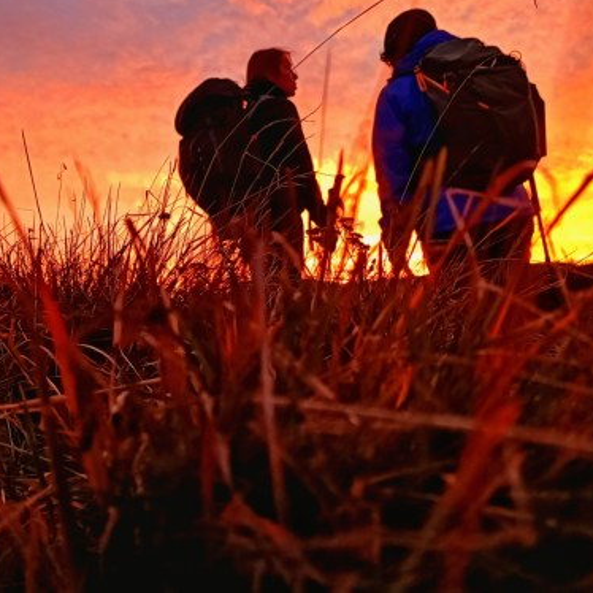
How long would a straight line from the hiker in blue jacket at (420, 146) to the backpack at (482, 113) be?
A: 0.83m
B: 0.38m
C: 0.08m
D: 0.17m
B
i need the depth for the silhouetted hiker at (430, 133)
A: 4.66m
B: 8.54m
A
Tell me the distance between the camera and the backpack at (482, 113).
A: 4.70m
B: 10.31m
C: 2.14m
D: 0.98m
A
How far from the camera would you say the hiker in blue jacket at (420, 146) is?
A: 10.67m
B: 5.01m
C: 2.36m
B
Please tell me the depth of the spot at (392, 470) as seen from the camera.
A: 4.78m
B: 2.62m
B
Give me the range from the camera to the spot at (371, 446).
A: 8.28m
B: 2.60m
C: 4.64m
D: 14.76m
B
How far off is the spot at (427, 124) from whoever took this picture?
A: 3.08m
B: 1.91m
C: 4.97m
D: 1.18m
C
